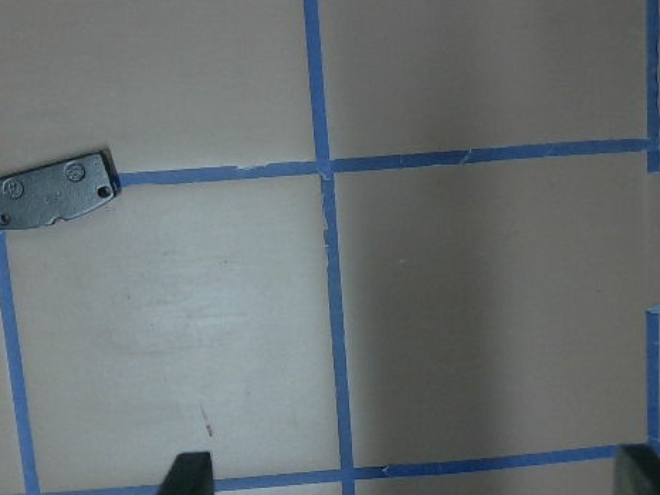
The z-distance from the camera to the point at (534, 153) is 18.7 inches.
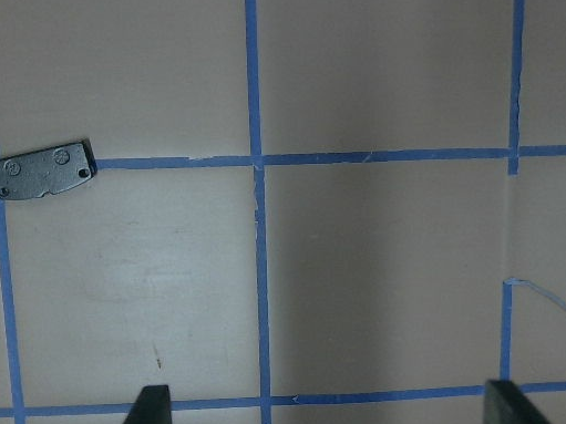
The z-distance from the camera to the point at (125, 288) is 19.3 inches.
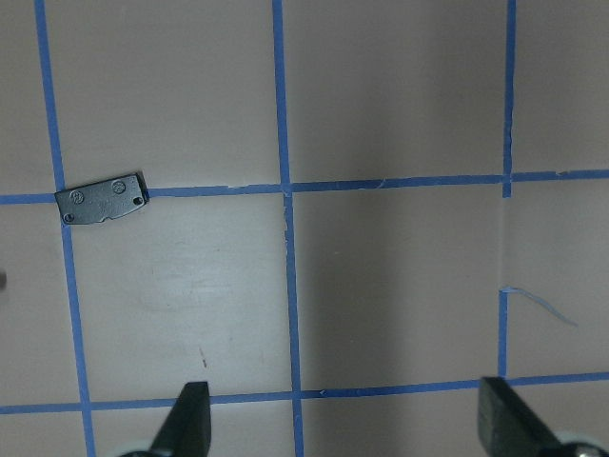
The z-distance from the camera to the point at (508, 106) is 18.7 inches.
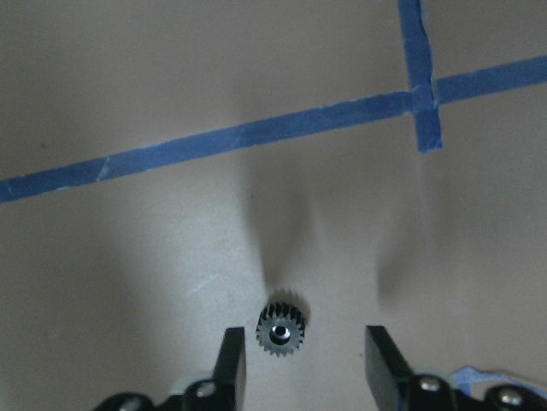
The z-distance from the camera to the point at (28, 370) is 8.1 inches.
